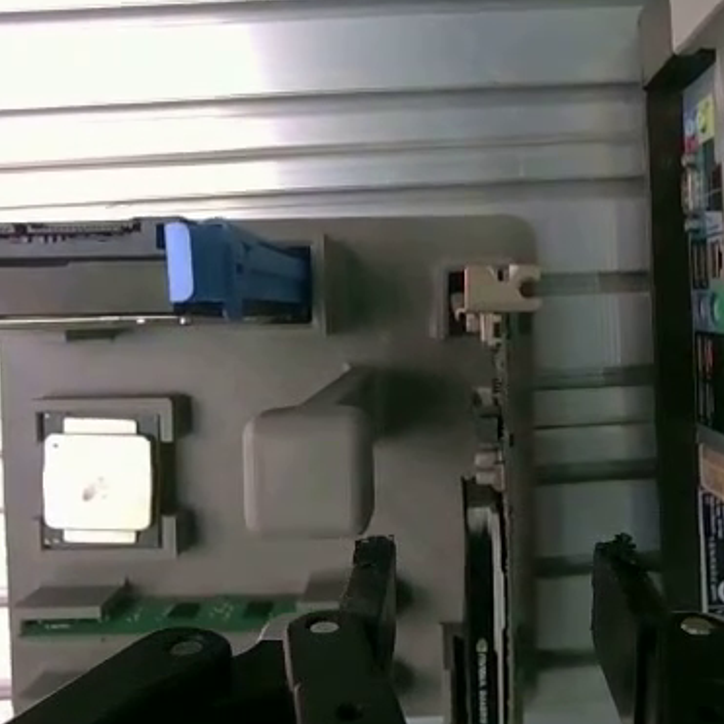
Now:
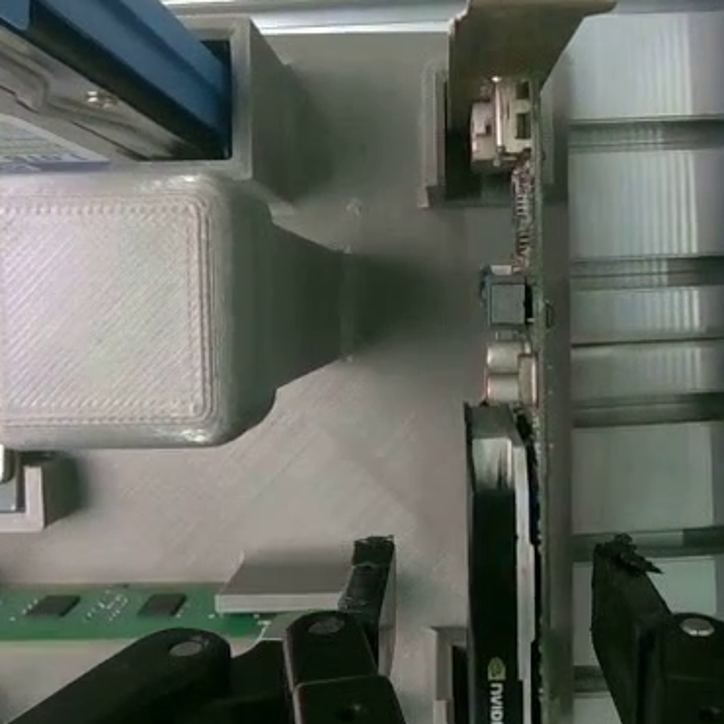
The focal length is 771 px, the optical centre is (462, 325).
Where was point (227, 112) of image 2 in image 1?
[308, 291]
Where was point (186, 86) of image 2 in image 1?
[290, 291]
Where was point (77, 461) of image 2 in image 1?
[195, 513]
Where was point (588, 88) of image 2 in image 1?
[547, 250]
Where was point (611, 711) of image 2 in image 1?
[564, 680]
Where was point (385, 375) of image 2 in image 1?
[406, 450]
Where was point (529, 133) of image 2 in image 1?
[500, 335]
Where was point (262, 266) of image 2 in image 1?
[369, 449]
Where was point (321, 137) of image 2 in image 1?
[362, 288]
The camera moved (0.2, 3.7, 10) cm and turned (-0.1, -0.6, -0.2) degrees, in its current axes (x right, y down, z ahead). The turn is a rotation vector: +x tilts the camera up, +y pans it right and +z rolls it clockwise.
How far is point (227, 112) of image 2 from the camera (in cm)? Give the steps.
In image 1: (308, 291)
Lens distortion: small
With the camera's turn undone = (308, 291) rotated by (0.1, 0.6, 0.2) degrees = (316, 289)
Disparity in y = 289 − 112 = 177 px
Pixels from centre = 289 − 325 = -36 px
Depth = (focal length × move down − pixels from centre × move ahead) / disparity = (771 × 3.7 − (-36) × 10) / 177 = (2852.7 − (-360)) / 177 = 3212.7 / 177 = 18.2 cm
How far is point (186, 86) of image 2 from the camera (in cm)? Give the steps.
In image 1: (290, 291)
Lens distortion: small
With the camera's turn undone = (290, 291) rotated by (0.1, 0.6, 0.2) degrees = (299, 289)
Disparity in y = 289 − 86 = 203 px
Pixels from centre = 289 − 325 = -36 px
Depth = (focal length × move down − pixels from centre × move ahead) / disparity = (771 × 3.7 − (-36) × 10) / 203 = (2852.7 − (-360)) / 203 = 3212.7 / 203 = 15.8 cm
